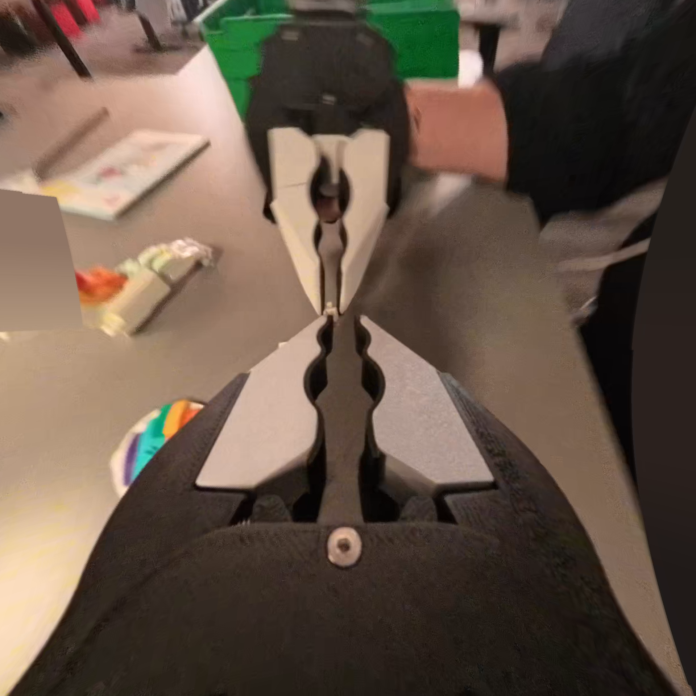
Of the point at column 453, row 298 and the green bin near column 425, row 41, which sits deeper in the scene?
green bin near column 425, row 41
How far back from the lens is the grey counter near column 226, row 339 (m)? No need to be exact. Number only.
0.23
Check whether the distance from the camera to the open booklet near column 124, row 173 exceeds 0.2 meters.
Yes
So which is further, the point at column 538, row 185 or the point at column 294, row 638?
point at column 538, row 185
